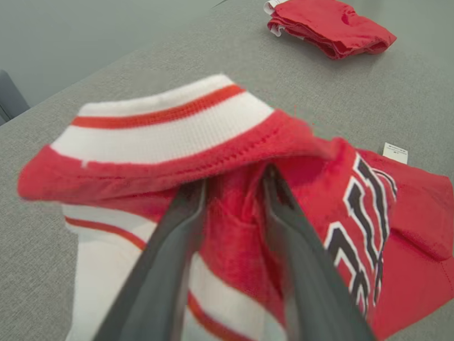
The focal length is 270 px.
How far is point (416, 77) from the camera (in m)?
0.404
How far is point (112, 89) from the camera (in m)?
0.317
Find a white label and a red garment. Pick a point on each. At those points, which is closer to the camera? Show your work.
White label: at (395, 153), depth ≈ 30.1 cm
Red garment: at (316, 18), depth ≈ 37.5 cm
Depths: 30.1 < 37.5
Closer: white label
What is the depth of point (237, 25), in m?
0.429
